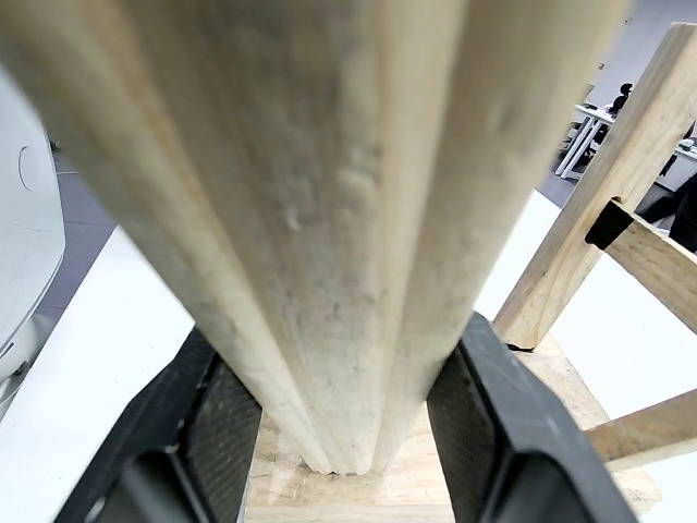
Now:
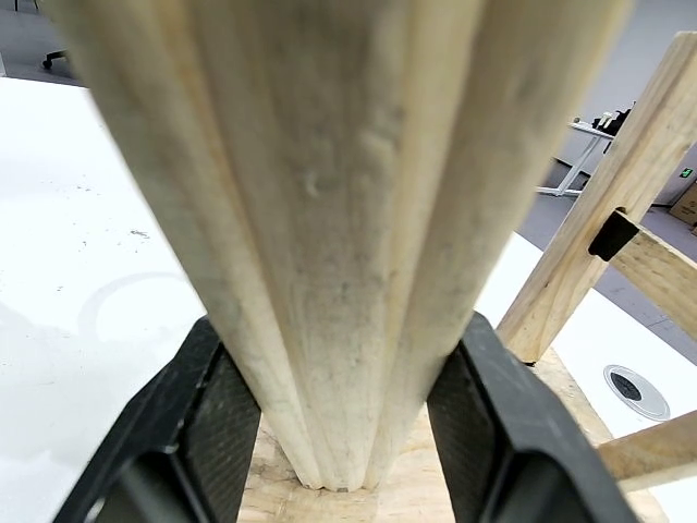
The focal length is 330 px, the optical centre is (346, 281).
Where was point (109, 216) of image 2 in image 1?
hidden
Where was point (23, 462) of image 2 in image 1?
hidden
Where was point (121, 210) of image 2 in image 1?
hidden
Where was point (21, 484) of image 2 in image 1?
hidden
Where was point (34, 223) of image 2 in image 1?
hidden
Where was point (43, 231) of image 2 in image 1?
hidden
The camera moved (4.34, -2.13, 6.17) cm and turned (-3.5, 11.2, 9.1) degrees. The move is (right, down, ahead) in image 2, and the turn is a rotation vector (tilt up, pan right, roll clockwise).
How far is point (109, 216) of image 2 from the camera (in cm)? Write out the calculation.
Same point in image 1: hidden, so can't triangulate
Depth ≈ 28.1 cm
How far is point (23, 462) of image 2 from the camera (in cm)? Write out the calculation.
Same point in image 1: hidden, so can't triangulate
Depth ≈ 14.2 cm
